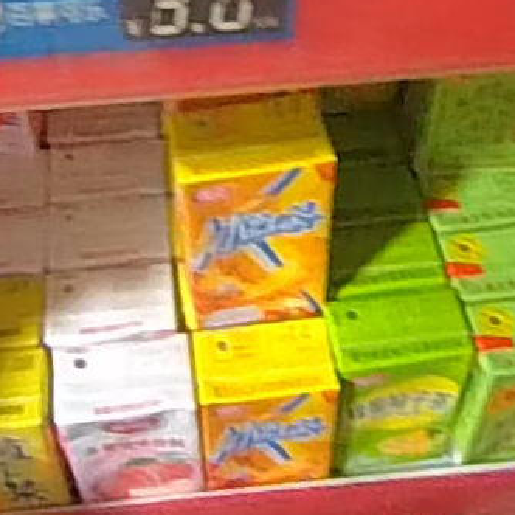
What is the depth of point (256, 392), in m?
0.457
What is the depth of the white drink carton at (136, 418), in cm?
47.6
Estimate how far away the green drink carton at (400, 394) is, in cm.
49.2
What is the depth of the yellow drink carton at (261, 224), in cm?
43.6
